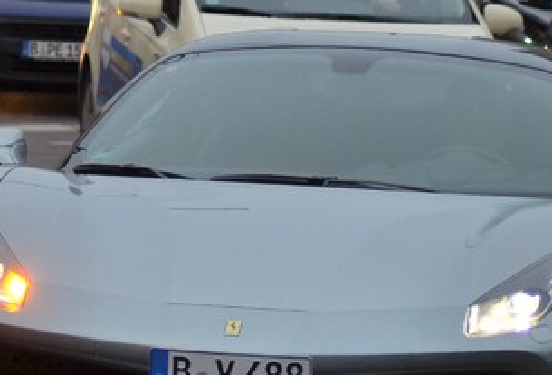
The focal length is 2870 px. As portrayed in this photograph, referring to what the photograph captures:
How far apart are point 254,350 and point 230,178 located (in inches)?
41.9

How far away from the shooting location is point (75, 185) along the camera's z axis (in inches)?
301

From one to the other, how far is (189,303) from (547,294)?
0.87 m

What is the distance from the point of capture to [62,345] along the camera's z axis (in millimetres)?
6862

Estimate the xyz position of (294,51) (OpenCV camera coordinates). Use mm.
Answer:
(53, -400, 8455)

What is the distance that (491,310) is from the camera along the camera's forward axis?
22.7 ft

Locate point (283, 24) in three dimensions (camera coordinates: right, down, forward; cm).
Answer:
(4, -82, 1451)

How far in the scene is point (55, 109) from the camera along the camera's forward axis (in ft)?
69.9

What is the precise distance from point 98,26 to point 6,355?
9.35 m

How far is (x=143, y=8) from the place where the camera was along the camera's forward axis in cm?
1442

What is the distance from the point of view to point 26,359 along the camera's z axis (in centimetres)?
698

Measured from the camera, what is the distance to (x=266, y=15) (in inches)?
575

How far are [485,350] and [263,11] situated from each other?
799 cm

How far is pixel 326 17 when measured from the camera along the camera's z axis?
14.8 metres

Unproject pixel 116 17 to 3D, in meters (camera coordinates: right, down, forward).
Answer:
(-0.88, -0.93, 15.77)

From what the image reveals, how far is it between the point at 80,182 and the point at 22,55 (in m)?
12.6

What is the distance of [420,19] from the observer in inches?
591
